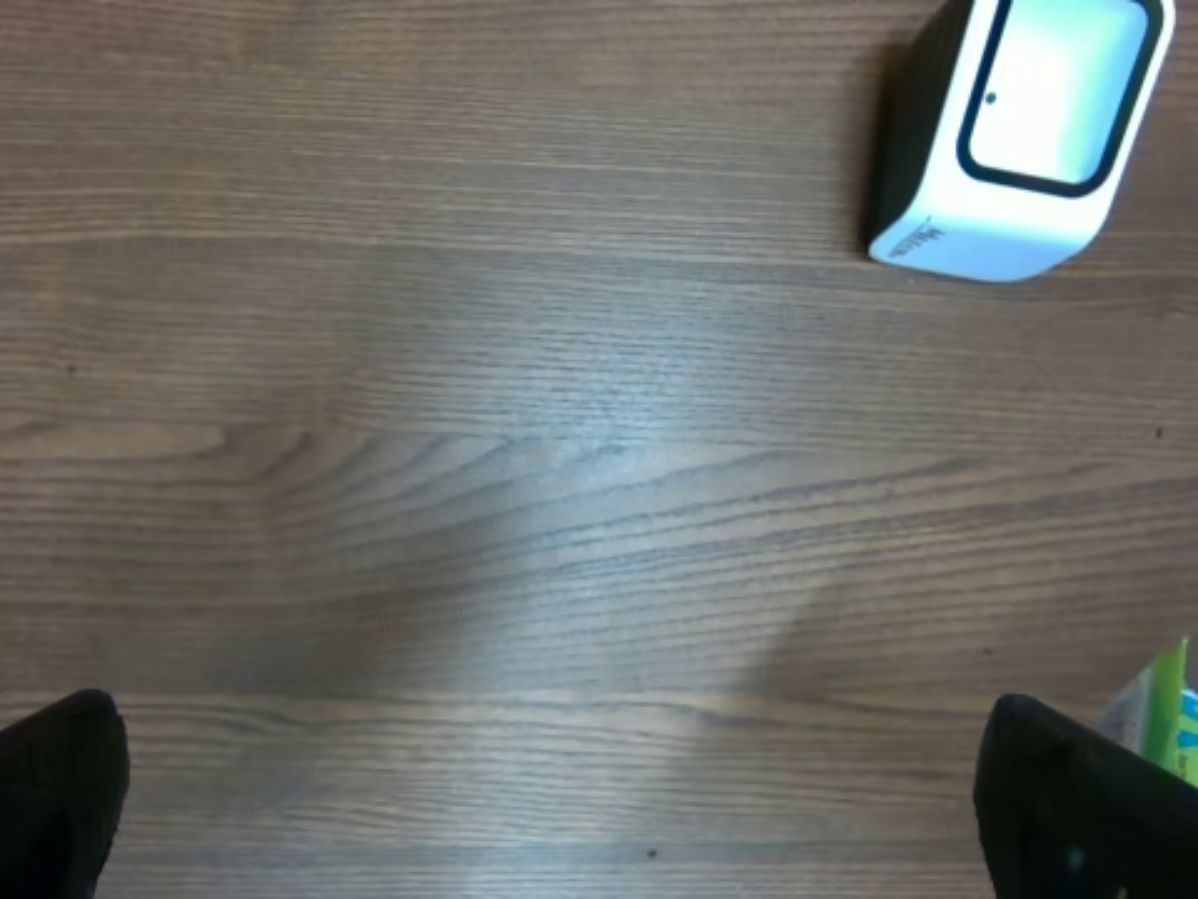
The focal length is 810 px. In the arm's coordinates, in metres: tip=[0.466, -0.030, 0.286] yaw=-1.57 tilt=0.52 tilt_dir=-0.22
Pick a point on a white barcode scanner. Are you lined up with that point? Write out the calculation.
White barcode scanner: pixel (1027, 78)
Going straight down, the gripper lands at: (459, 553)
Error right in the image: about 0.231 m
Error up in the image: about 0.205 m
Image right, in the arm's axes = (cos(yaw), sin(yaw)) = (cos(-1.57), sin(-1.57)) = (0.001, -1.000)
Image up, in the arm's axes = (-sin(yaw), cos(yaw)) = (1.000, 0.001)
Move = error right * image right + error up * image up = 0.231 * (0.001, -1.000) + 0.205 * (1.000, 0.001) = (0.205, -0.231) m
Goal = tip + move = (0.466, -0.030) + (0.205, -0.231) = (0.671, -0.261) m
Distance to move = sqrt(0.205^2 + (-0.231)^2) = 0.309 m
Lined up (within 0.02 m)? 0.309 >= 0.02, so no
